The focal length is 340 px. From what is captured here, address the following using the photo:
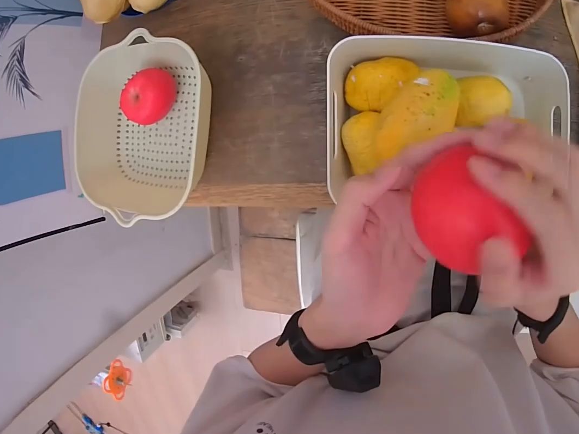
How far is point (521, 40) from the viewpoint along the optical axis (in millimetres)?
303

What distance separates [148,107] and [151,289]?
62.3cm

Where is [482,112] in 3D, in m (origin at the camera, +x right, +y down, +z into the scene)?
(0.186, -0.107, 0.279)

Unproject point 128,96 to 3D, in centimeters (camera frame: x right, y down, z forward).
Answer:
(-21.9, -16.1, 39.2)

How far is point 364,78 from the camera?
0.310 metres

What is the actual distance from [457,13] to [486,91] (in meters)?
0.090

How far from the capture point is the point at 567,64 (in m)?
0.289

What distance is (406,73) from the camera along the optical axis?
0.301m

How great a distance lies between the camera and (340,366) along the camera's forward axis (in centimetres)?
27.0

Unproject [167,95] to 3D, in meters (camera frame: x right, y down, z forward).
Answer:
(-0.164, -0.160, 0.403)

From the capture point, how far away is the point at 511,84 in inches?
12.45

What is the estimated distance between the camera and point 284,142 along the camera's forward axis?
0.416 metres

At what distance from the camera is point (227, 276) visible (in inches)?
54.39

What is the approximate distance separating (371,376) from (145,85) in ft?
1.385

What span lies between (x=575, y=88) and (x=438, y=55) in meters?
0.206

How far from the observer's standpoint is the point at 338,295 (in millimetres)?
214
